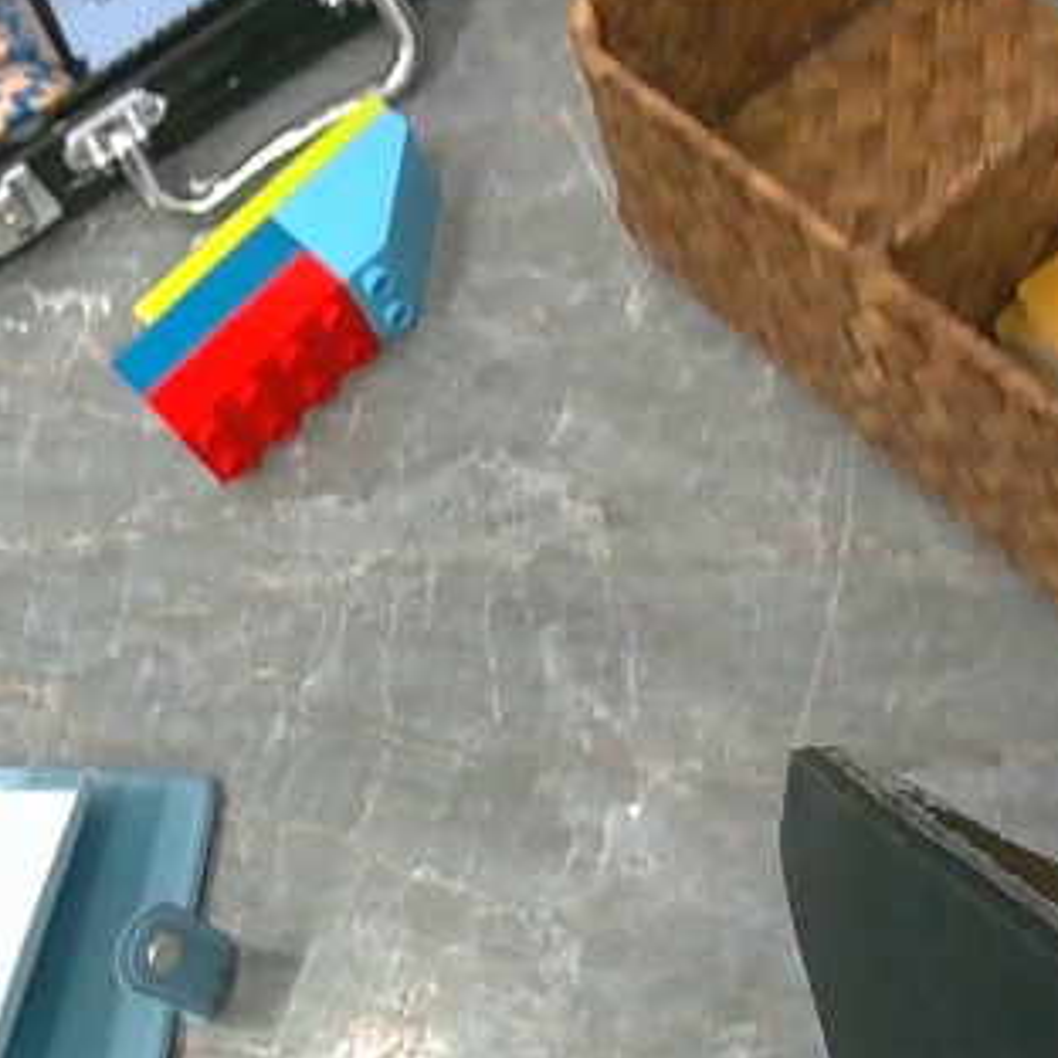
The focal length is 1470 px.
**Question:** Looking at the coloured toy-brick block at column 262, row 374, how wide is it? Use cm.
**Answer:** Approximately 3.4 centimeters

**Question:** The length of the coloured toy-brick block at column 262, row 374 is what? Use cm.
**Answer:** Approximately 6.2 centimeters

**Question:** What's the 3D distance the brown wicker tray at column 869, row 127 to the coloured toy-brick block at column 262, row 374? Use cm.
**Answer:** Approximately 18.1 centimeters

